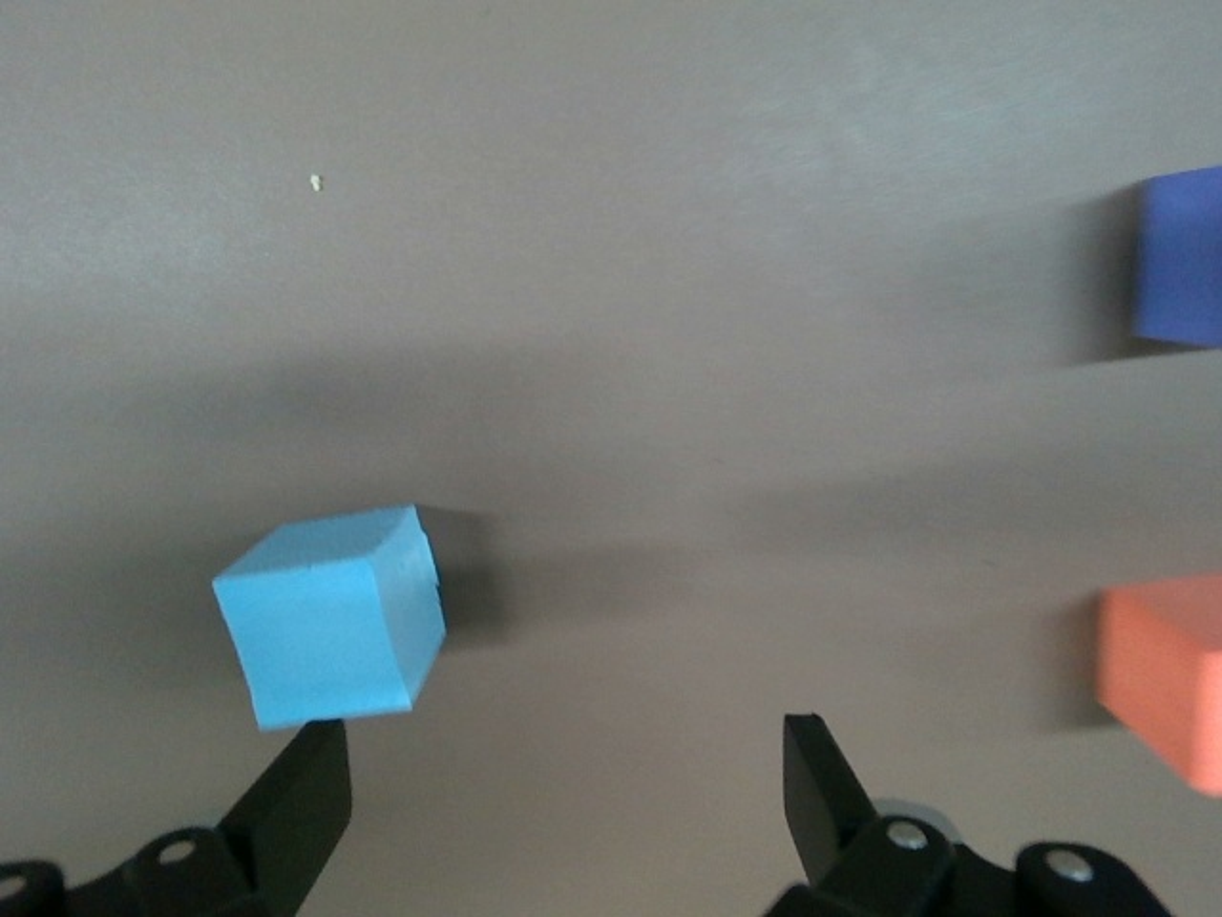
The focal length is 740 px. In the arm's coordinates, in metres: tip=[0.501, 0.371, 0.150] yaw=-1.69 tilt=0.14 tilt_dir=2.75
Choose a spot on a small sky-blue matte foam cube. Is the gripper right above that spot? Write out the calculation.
Small sky-blue matte foam cube: at (333, 602)
Spot straight below the gripper: (599, 514)
Offset right in the image ~ -0.087 m
Offset up in the image ~ -0.008 m
Image right, in the arm's axes = (cos(yaw), sin(yaw)) = (cos(-1.69), sin(-1.69)) = (-0.119, -0.993)
Image up, in the arm's axes = (-sin(yaw), cos(yaw)) = (0.993, -0.119)
Move = offset right * image right + offset up * image up = -0.087 * (-0.119, -0.993) + (-0.008) * (0.993, -0.119) = (0.002, 0.087) m
New position = tip + move = (0.501, 0.371) + (0.002, 0.087) = (0.503, 0.458) m
Length of the move = sqrt(0.002**2 + 0.087**2) = 0.087 m
Lined up (within 0.02 m)? 0.087 >= 0.02, so no
